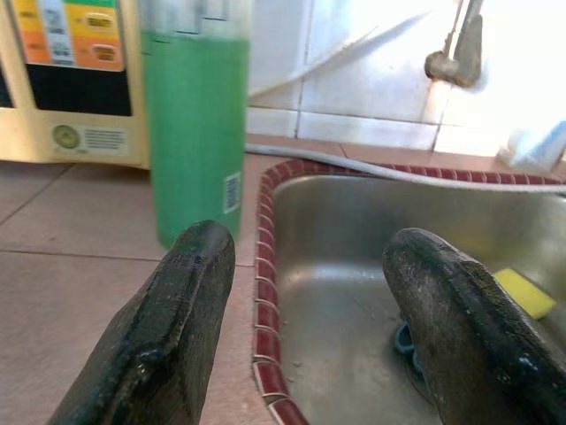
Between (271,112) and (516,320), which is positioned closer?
(516,320)

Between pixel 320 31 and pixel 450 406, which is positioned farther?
pixel 320 31

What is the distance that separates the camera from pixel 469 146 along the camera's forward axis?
49.4cm

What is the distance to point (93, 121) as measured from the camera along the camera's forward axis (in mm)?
270

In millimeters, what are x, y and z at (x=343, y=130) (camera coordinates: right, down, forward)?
(75, -106, 471)

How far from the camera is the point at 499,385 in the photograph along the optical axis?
5.8 centimetres

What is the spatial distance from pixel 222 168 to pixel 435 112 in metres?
0.36

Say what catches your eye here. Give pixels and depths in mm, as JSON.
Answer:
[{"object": "bottle", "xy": [197, 133], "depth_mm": 198}, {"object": "basin", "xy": [354, 274], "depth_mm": 460}]

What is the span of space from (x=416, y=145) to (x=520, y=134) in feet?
0.40

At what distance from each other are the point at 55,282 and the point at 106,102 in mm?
135

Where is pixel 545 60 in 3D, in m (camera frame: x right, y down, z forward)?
(0.322, -0.187, 0.444)

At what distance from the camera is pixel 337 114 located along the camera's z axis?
460 millimetres

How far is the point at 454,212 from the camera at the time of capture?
0.44 metres

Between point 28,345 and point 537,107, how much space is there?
0.54m

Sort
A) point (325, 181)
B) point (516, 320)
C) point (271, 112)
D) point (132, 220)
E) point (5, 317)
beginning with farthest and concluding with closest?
point (271, 112)
point (325, 181)
point (132, 220)
point (5, 317)
point (516, 320)

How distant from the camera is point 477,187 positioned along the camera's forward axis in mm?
413

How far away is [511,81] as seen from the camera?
1.490 ft

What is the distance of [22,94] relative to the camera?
0.26 metres
